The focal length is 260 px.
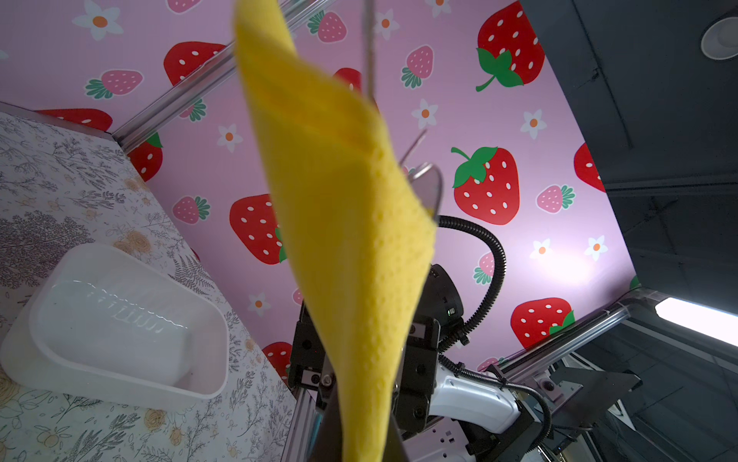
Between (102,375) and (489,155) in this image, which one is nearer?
(102,375)

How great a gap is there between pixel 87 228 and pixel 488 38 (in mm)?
850

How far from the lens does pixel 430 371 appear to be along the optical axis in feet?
0.58

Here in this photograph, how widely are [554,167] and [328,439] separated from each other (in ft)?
2.52

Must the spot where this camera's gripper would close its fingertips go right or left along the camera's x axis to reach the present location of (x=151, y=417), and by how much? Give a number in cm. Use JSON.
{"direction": "left", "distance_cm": 27.8}

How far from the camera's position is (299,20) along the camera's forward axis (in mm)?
584

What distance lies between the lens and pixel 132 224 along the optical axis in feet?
1.60

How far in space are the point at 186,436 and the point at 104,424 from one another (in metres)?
0.11

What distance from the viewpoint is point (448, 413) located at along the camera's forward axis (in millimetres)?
345

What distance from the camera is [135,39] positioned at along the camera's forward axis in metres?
0.45

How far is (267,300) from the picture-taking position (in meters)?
0.69

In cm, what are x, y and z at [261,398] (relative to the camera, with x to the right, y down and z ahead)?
(-20.7, 31.2, 55.6)

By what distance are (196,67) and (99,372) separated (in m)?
0.58

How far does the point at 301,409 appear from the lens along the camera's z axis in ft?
2.16

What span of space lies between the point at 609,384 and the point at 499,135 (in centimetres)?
58.7

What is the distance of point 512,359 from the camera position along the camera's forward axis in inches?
27.94

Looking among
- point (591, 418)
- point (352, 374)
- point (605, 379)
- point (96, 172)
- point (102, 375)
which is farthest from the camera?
point (605, 379)

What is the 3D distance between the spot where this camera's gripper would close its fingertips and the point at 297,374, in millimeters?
108

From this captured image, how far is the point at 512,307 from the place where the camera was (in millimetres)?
687

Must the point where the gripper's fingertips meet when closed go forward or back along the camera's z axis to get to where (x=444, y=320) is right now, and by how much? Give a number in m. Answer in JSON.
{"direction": "forward", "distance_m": 0.152}

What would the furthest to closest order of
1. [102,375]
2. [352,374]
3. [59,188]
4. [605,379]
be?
[605,379] → [59,188] → [102,375] → [352,374]

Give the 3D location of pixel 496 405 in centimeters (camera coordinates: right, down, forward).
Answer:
(19.1, 21.0, 35.6)

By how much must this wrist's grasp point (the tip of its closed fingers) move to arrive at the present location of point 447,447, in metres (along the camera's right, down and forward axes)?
(0.140, 0.246, 0.308)

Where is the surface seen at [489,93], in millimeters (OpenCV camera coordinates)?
(305, -324, 601)

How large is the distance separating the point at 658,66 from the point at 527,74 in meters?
2.04

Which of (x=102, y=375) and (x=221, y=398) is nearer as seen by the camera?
(x=102, y=375)

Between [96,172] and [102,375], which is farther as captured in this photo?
[96,172]
